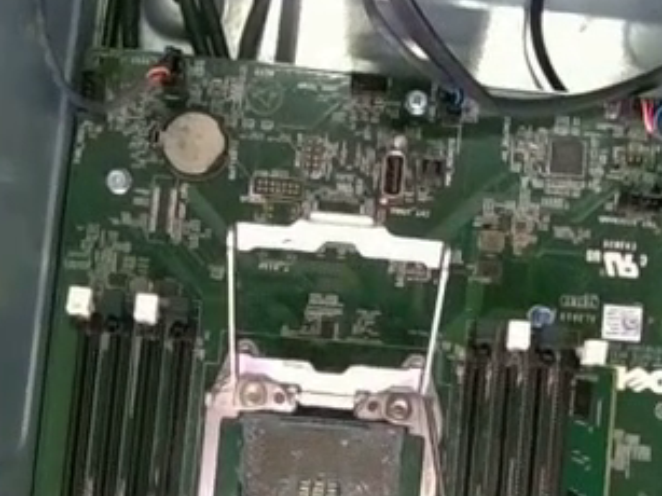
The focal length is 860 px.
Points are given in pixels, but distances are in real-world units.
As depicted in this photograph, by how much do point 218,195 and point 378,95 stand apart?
62 millimetres

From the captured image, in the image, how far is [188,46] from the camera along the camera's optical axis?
0.303 m

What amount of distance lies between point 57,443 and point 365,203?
0.125m

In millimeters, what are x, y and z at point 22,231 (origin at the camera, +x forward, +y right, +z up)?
(257, -91, 5)

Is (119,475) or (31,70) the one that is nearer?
(31,70)

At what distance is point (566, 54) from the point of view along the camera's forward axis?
29.8 centimetres

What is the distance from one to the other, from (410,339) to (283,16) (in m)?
0.122

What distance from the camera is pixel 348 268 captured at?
280mm

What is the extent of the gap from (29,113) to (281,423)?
0.396 ft

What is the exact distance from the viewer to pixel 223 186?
28.3cm

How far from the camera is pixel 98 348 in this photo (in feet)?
0.904

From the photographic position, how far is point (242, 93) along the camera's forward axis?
286mm

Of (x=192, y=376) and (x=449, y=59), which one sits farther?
(x=192, y=376)

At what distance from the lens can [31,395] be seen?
270 mm

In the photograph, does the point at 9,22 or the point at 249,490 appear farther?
the point at 249,490

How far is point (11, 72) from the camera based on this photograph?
0.783 feet

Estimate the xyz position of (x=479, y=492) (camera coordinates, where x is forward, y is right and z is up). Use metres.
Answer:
(0.270, 0.048, -0.078)

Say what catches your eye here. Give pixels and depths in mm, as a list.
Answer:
- cpu cover (337, 240): 233 mm
